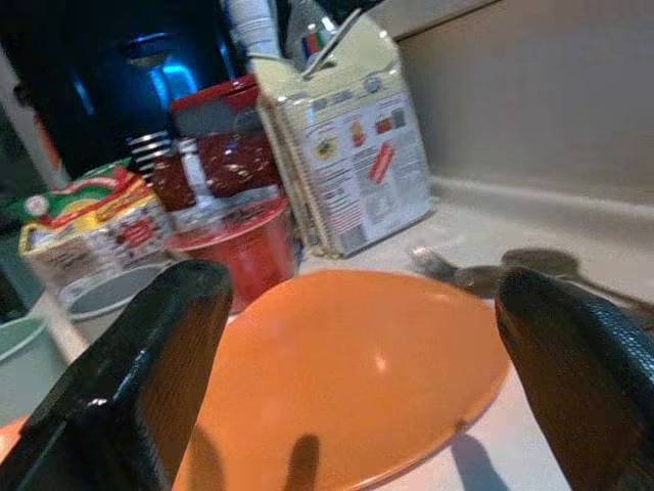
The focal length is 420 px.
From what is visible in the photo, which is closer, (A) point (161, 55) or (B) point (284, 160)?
(B) point (284, 160)

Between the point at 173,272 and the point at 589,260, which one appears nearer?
the point at 173,272

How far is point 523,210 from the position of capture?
40.4 centimetres

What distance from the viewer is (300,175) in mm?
445

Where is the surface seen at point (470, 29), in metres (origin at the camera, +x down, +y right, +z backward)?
(-0.203, 0.130, -0.381)

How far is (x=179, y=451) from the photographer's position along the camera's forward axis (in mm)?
75

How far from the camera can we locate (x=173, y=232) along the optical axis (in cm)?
49.0

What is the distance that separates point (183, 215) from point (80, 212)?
11.9 cm

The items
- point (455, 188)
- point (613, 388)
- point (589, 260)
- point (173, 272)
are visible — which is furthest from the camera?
point (455, 188)

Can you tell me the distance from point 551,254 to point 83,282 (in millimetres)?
470

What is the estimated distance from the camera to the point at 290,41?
1.673ft

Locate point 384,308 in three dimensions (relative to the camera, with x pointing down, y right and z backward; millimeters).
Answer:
(50, 44, -341)

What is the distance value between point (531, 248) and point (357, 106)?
8.71 inches

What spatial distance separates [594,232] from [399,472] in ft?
0.860

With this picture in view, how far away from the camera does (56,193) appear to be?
0.527 metres

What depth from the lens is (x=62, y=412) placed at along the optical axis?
2.18 inches

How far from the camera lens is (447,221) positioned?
47.5 cm

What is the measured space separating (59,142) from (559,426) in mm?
668

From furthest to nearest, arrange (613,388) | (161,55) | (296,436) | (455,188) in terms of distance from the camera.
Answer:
1. (161,55)
2. (455,188)
3. (296,436)
4. (613,388)

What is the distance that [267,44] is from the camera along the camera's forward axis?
23.32 inches

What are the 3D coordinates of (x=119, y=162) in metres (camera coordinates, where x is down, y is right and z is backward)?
(-0.117, -0.291, -0.565)

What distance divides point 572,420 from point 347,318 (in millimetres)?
280

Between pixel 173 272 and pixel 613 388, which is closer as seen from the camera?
pixel 613 388
